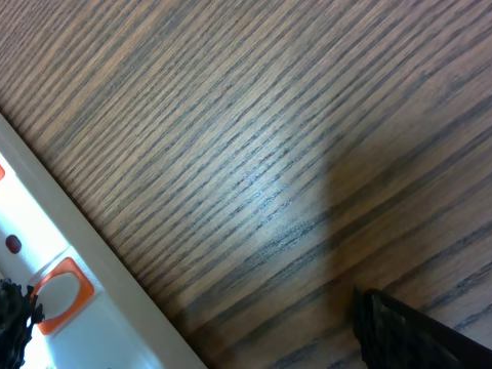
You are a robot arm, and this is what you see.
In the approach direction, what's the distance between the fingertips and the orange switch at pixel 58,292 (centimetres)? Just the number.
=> 1.3
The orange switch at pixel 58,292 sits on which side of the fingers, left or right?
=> left
